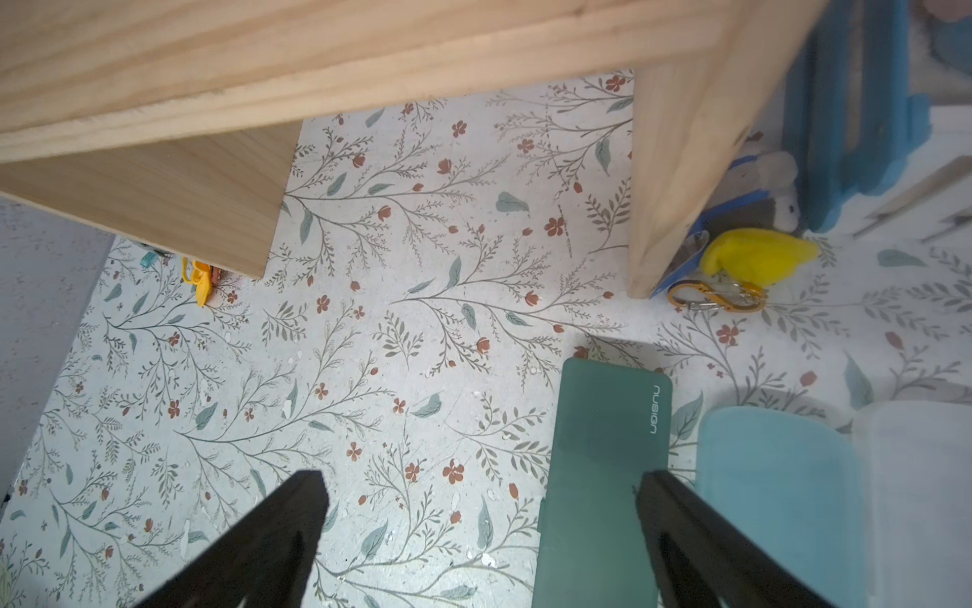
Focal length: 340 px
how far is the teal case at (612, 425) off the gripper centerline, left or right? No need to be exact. 3 inches to the right
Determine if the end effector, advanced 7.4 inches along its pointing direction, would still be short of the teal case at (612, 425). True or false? false
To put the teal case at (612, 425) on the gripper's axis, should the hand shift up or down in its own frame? down
